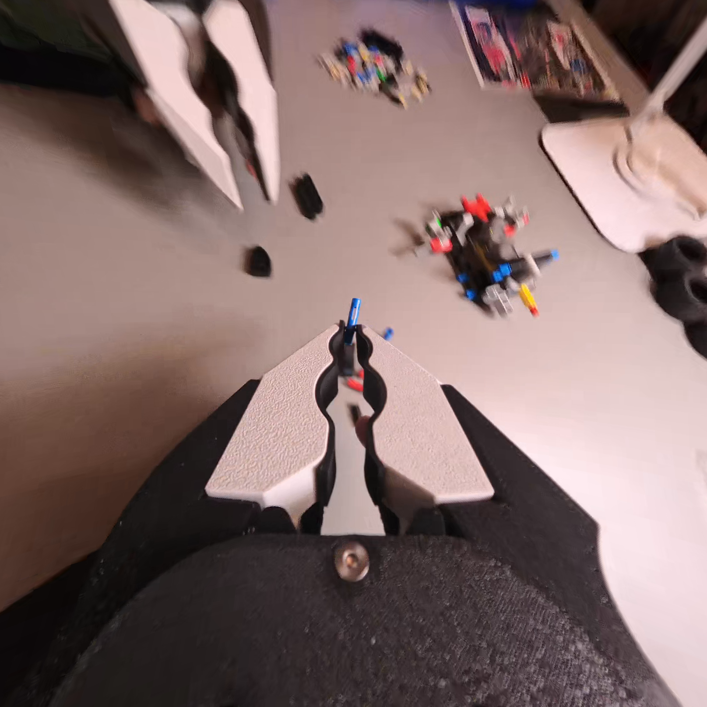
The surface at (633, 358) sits 0.25 meters from the camera.
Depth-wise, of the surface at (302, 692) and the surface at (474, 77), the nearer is the surface at (302, 692).
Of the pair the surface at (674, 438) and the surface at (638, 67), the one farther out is the surface at (638, 67).
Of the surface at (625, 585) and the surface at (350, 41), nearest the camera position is the surface at (625, 585).
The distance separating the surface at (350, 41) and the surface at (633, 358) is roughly 0.45 meters.
